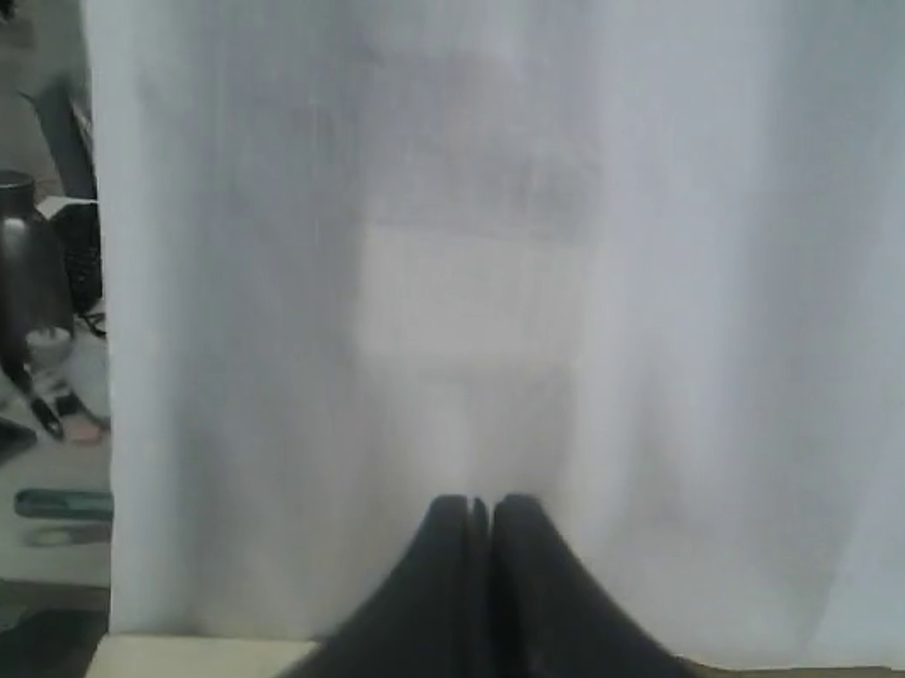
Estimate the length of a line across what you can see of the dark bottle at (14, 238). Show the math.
Physical size ≈ 14.6 cm
Edges: (3, 170), (31, 332)
Size in the image = √((31 - 3)² + (332 - 170)²) = 164 px
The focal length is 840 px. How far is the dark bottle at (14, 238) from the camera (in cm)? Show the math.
Depth = focal length · physical size / size in the image = 840 · 14.6 / 164 = 74.8 cm
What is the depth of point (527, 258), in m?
0.406
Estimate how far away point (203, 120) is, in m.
0.376
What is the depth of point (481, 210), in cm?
39.4
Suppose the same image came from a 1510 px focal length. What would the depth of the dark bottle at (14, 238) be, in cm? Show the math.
Depth = focal length · physical size / size in the image = 1510 · 14.6 / 164 = 134.4 cm
